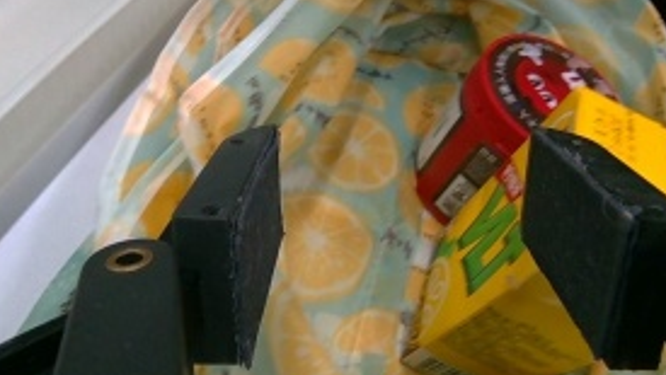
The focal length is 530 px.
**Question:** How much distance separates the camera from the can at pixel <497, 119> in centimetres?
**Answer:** 19.6 centimeters

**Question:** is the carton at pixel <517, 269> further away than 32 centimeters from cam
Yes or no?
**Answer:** no

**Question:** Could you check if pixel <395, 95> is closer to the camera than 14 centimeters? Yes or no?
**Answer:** no

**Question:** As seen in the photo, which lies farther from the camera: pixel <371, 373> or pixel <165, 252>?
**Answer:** pixel <371, 373>

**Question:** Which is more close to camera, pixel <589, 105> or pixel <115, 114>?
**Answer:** pixel <589, 105>

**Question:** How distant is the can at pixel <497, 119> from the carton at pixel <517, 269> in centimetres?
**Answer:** 6.9 centimeters

